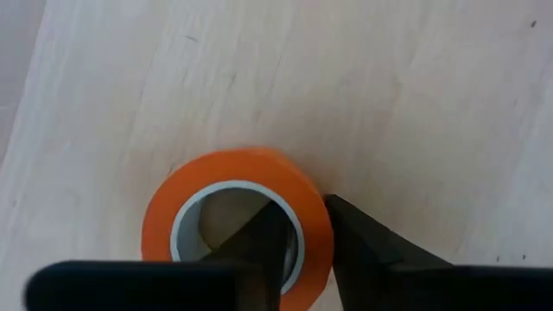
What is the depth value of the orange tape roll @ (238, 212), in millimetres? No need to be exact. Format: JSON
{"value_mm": 105}

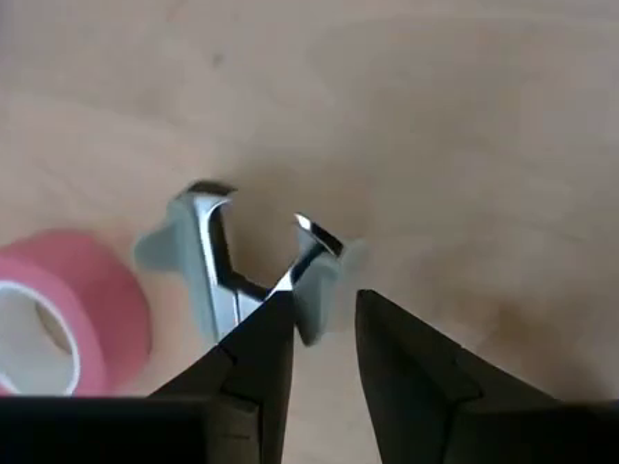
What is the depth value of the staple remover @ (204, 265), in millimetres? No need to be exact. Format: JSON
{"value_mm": 130}

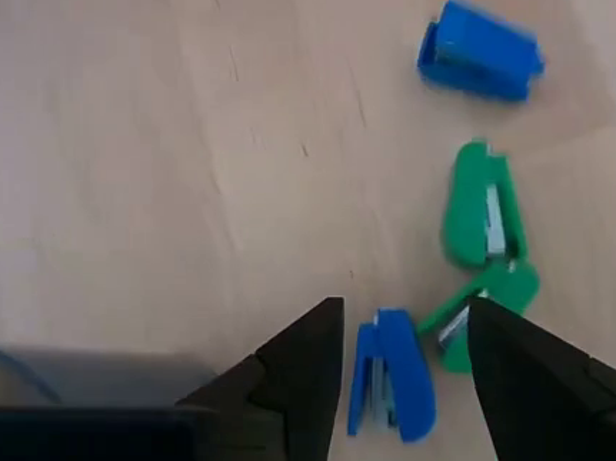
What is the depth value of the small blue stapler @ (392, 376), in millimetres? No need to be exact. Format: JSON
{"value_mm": 136}

